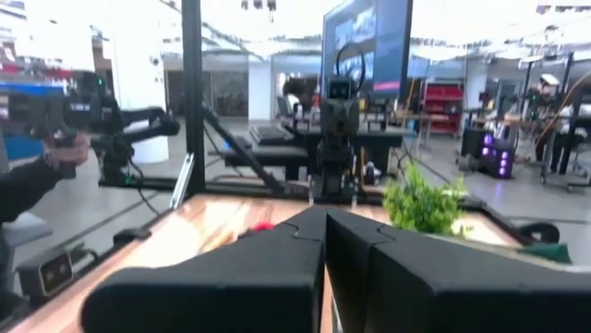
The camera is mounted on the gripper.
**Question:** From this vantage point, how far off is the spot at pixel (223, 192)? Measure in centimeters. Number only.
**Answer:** 80.3

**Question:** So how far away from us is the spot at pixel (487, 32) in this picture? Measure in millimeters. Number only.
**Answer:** 4679

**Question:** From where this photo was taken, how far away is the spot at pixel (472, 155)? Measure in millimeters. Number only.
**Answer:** 5070

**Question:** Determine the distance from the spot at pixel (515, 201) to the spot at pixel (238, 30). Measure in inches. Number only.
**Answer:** 173.6

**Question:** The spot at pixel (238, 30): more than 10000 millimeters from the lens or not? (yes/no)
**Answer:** no

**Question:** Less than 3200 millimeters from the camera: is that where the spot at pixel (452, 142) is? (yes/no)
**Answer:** no

